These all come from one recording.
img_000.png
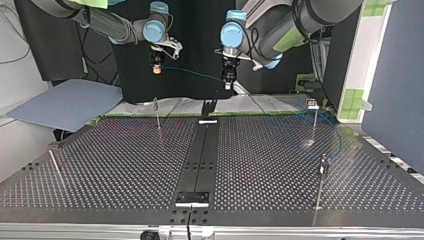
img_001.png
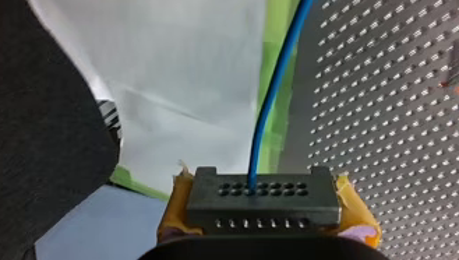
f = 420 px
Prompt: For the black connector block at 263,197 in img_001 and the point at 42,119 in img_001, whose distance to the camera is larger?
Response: The point at 42,119 in img_001, it's more distant.

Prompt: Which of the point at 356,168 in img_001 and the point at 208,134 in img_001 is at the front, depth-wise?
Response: The point at 356,168 in img_001 is in front.

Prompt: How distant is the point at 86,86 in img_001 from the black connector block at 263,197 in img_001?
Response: Somewhere around 622 millimeters.

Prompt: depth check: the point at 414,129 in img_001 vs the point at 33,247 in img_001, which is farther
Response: the point at 33,247 in img_001

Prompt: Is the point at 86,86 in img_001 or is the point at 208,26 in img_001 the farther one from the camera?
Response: the point at 86,86 in img_001

